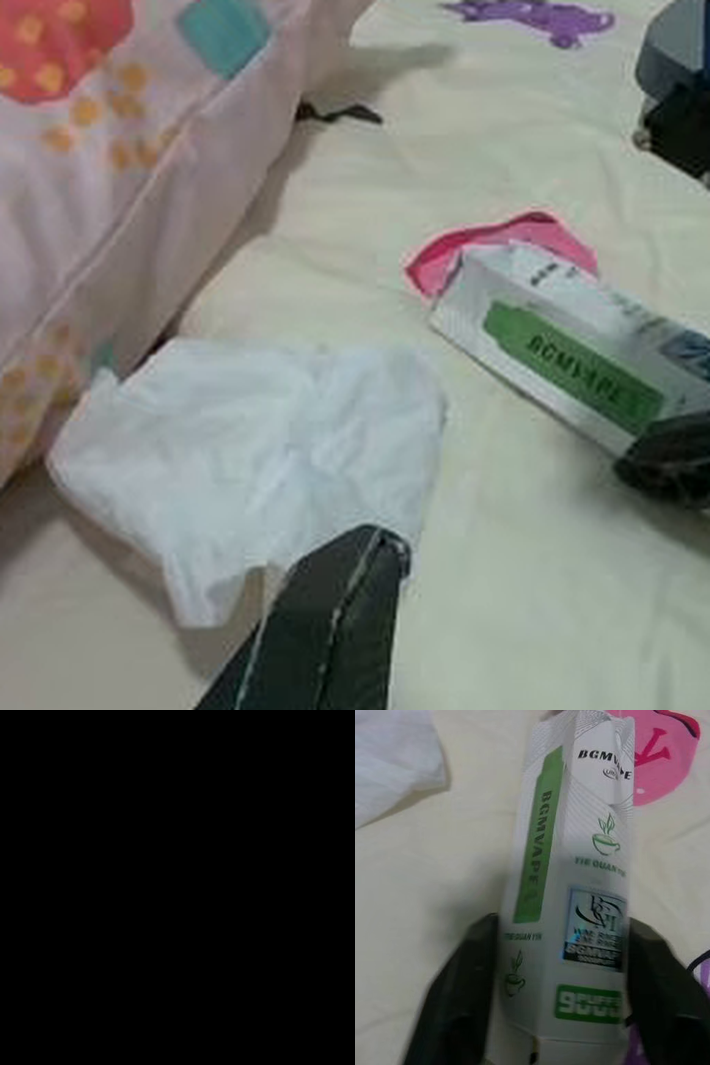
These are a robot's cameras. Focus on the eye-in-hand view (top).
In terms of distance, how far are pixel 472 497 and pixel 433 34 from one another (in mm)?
371

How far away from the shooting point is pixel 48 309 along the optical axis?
35.3 centimetres

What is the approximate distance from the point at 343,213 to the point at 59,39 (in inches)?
5.04

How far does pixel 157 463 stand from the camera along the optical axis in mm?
344

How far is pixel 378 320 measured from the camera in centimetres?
39.8

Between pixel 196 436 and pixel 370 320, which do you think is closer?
pixel 196 436

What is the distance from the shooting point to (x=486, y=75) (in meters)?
0.579

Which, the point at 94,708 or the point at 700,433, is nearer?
the point at 700,433

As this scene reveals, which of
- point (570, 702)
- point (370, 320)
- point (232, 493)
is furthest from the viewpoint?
point (370, 320)

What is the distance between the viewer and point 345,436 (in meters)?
0.323

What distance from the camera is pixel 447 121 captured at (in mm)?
532

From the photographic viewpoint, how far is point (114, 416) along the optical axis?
36.0cm

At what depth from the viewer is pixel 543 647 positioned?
286 millimetres

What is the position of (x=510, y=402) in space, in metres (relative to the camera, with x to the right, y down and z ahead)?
(0.050, 0.016, 0.357)

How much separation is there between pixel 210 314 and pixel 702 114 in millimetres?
227

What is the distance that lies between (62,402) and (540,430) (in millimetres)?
149

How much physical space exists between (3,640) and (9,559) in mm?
31

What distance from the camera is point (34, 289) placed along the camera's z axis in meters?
0.350

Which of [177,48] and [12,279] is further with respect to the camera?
[177,48]

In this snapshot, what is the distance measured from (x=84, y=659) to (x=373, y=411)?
116 mm

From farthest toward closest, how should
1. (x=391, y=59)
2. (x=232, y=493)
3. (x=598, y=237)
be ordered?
(x=391, y=59), (x=598, y=237), (x=232, y=493)

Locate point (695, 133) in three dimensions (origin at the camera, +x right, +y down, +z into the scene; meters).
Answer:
(0.072, -0.047, 0.233)

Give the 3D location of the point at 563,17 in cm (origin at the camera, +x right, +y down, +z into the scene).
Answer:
(12.3, -19.8, 66.4)
